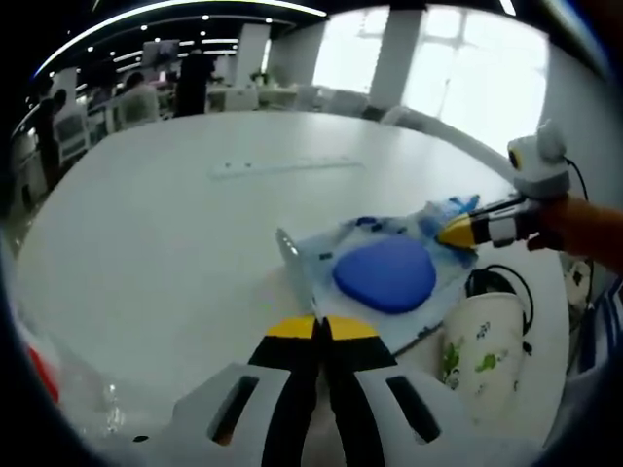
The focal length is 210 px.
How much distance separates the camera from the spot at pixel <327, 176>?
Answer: Estimated at 31.7 centimetres.
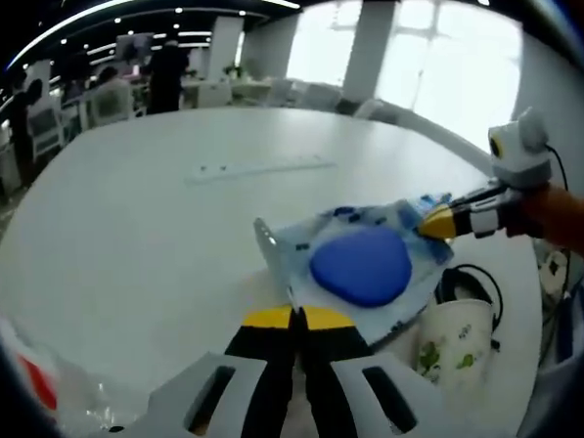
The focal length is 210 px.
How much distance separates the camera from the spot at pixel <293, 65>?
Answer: Estimated at 337.3 centimetres.
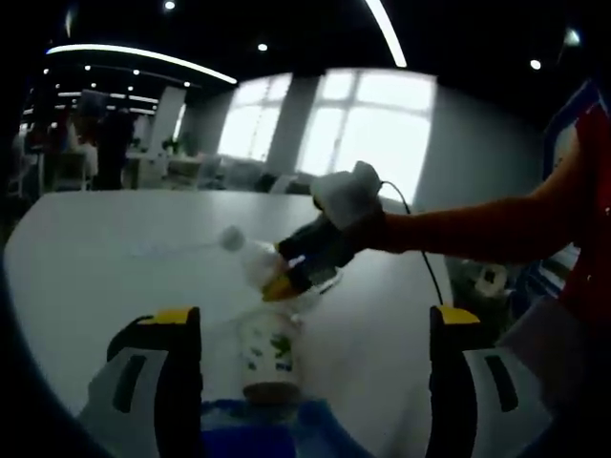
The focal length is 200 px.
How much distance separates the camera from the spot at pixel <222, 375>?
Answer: Estimated at 15.6 centimetres.
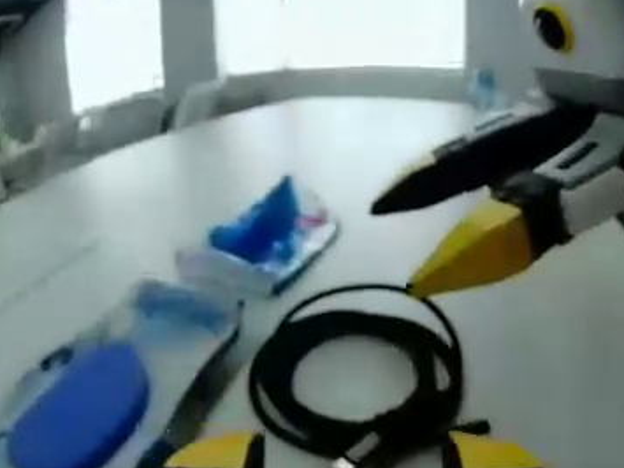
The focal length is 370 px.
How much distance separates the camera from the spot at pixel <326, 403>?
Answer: Estimated at 17.0 centimetres.
